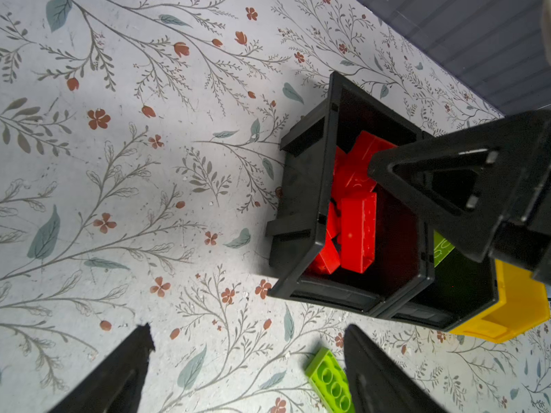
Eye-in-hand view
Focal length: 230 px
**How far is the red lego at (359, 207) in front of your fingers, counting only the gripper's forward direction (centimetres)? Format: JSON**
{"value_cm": 12.1}

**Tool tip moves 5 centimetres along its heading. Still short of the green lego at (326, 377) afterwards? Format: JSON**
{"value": true}

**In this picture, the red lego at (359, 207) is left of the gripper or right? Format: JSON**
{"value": "right"}

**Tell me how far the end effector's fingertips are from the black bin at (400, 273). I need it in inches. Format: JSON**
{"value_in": 7.1}

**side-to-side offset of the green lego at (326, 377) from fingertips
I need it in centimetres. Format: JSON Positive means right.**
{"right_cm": 7.8}

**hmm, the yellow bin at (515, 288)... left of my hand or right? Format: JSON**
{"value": "right"}

